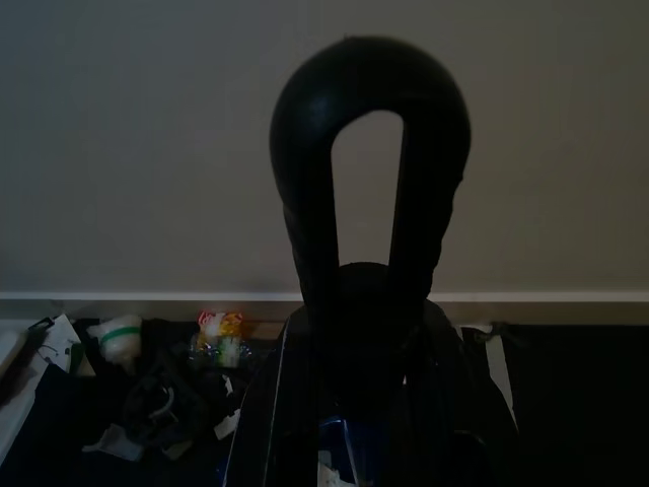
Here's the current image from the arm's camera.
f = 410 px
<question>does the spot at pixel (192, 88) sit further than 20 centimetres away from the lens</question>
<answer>Yes</answer>
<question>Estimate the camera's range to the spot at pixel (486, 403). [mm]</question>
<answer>69 millimetres</answer>
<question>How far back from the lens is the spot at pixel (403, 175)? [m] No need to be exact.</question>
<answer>0.07 metres</answer>
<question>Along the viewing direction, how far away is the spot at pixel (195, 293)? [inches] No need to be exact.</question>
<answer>33 inches</answer>
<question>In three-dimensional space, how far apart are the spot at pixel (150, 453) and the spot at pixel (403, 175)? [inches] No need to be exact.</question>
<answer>33 inches</answer>
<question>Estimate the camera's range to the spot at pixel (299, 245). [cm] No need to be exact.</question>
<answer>7 centimetres</answer>
